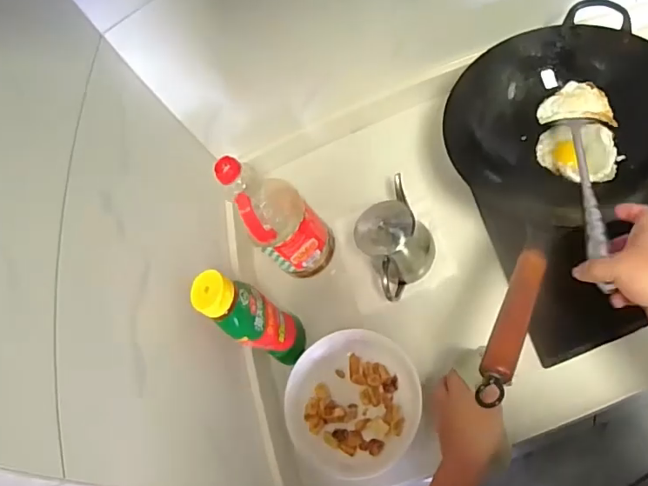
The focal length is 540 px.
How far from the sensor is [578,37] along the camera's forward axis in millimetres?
672

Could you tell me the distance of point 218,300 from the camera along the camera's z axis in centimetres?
65.4

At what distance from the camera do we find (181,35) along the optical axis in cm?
78.8

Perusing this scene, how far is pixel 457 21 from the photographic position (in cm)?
79.2

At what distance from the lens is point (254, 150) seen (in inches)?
38.83

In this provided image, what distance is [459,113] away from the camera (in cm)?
67.6

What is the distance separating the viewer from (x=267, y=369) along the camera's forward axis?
851 mm

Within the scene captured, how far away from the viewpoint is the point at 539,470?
1228mm

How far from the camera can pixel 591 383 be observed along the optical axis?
0.606 m
